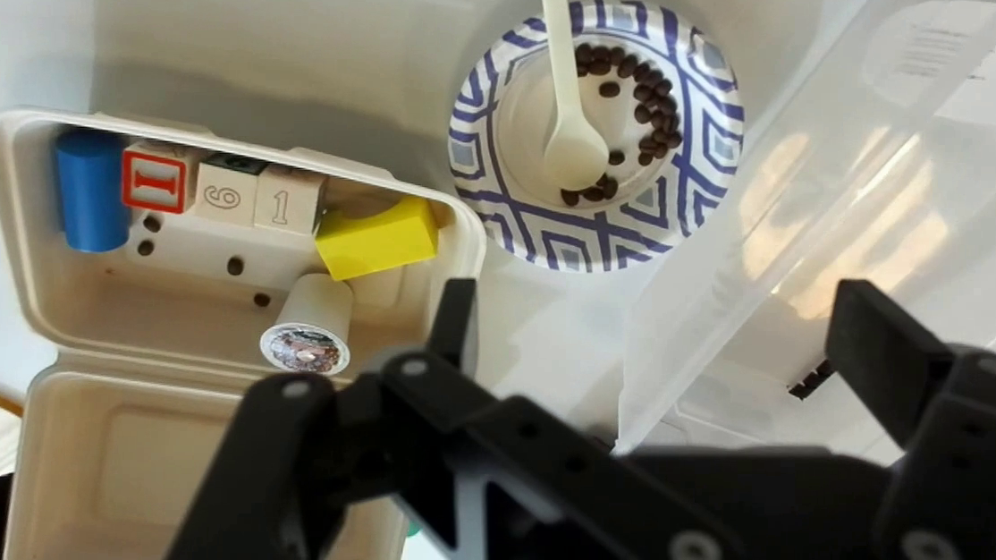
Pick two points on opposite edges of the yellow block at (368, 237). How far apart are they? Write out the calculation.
Physical size ≈ 6.5 cm
Opposite edges: (318, 250), (434, 222)
Size in pixels = √((434 − 318)² + (250 − 222)²) = 119 px
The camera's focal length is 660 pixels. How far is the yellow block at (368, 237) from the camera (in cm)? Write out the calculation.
Depth = focal length × physical size / size in pixels = 660 × 6.5 / 119 = 36.1 cm
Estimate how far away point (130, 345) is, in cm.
38.5
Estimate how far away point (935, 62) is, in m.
0.275
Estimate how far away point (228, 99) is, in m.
0.344
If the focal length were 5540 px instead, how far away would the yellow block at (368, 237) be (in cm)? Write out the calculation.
Depth = focal length × physical size / size in pixels = 5540 × 6.5 / 119 = 302.6 cm
